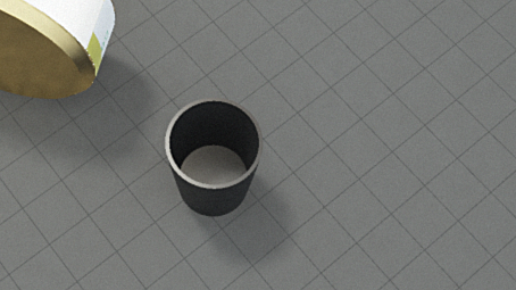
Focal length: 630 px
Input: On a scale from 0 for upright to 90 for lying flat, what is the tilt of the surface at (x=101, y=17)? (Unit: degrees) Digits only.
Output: 9
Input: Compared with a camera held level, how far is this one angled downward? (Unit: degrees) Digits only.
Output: 68
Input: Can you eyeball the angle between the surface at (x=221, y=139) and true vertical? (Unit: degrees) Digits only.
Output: 4
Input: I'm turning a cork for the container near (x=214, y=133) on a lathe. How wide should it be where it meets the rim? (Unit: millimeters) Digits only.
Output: 33
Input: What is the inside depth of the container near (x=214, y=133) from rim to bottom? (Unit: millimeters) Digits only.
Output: 39
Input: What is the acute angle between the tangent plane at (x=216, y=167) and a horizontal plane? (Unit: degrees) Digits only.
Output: 0
